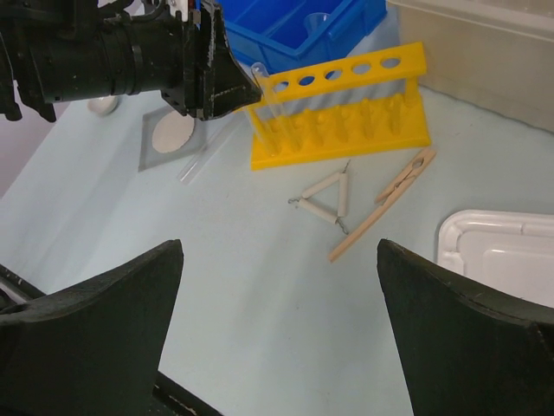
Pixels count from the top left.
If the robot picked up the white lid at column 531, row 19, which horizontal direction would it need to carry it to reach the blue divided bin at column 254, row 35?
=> Left
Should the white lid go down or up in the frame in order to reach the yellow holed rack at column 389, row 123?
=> Down
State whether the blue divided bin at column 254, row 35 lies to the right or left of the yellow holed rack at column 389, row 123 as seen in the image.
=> Left
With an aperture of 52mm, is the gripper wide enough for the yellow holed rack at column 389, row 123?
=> No
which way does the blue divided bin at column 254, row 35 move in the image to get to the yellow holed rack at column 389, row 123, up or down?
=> Down
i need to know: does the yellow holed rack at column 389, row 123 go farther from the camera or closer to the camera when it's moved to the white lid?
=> Closer
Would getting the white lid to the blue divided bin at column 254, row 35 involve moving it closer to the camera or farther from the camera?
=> Farther
